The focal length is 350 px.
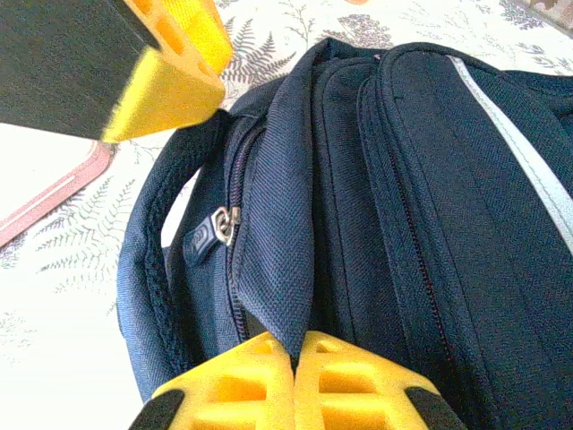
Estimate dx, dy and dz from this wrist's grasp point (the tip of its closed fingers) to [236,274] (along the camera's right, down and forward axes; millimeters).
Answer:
(-15, -20, 0)

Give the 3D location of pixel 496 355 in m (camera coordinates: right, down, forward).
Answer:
(0.058, 0.039, 0.097)

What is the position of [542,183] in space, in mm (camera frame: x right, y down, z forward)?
(104, -13, 141)

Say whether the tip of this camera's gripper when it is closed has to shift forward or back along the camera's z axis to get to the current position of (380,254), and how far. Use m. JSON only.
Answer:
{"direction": "forward", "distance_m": 0.021}

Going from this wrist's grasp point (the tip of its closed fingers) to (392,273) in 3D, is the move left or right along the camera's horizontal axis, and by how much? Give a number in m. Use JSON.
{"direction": "right", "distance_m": 0.032}

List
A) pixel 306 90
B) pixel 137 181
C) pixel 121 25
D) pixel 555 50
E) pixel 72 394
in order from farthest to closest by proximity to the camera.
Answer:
1. pixel 555 50
2. pixel 137 181
3. pixel 72 394
4. pixel 306 90
5. pixel 121 25

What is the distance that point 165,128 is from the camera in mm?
112

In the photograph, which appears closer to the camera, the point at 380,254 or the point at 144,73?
the point at 144,73

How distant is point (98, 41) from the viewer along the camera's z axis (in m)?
0.081

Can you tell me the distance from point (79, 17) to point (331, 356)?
93 millimetres

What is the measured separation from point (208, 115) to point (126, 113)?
3.3 centimetres

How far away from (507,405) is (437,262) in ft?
0.136

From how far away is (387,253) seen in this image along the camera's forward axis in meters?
0.115

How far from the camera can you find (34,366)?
23.2cm

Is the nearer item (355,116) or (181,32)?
(181,32)

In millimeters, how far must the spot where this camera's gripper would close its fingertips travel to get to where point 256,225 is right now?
35

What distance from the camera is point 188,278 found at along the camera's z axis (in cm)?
13.8

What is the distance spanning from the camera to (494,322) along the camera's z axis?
0.102 meters

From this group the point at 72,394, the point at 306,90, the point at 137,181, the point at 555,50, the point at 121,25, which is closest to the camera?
the point at 121,25

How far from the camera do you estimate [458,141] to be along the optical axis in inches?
5.66

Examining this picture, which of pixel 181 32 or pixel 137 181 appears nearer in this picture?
pixel 181 32

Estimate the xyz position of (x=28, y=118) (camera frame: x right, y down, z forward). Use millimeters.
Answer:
(-71, -26, 94)

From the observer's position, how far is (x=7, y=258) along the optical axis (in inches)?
10.43

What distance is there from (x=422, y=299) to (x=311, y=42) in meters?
0.342

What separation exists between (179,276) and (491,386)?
4.39 inches

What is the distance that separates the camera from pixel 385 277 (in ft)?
0.366

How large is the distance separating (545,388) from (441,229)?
0.052m
